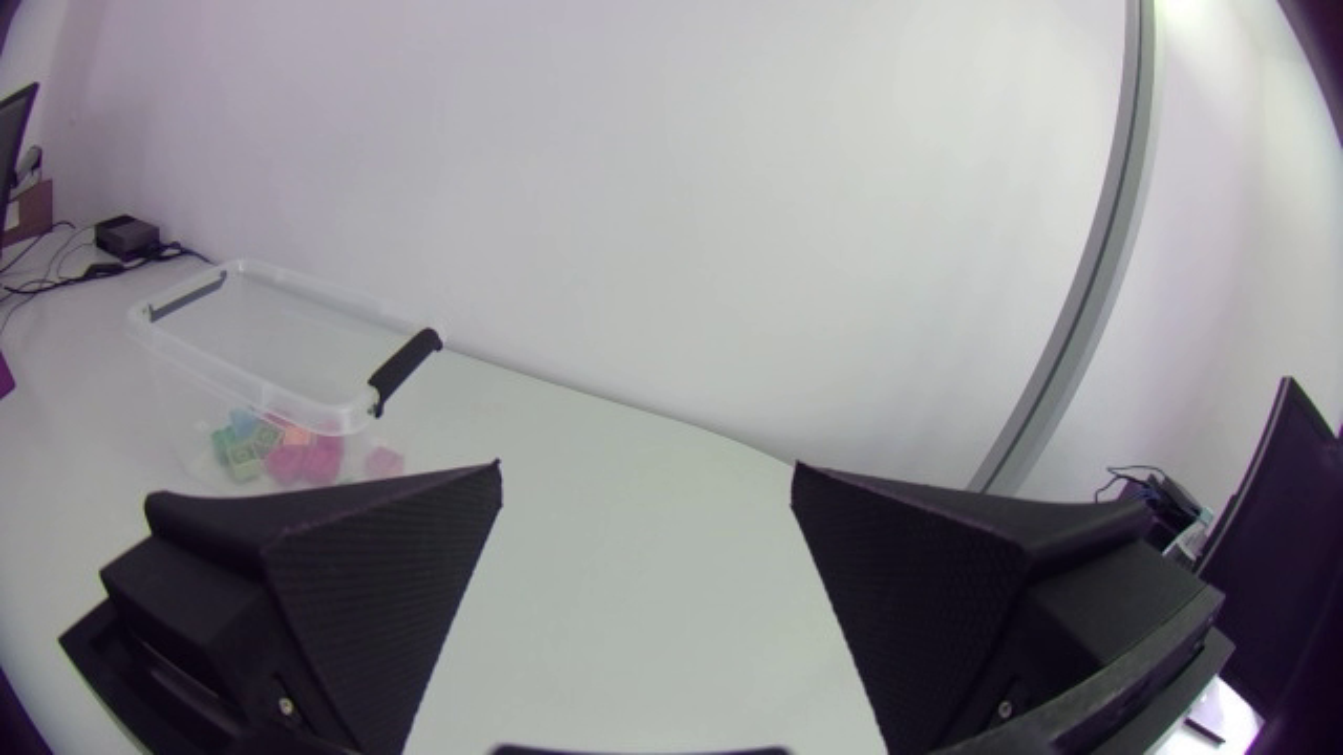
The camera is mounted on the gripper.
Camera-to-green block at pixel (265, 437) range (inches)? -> 14.9 inches
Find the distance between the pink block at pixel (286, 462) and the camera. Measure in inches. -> 14.2 inches
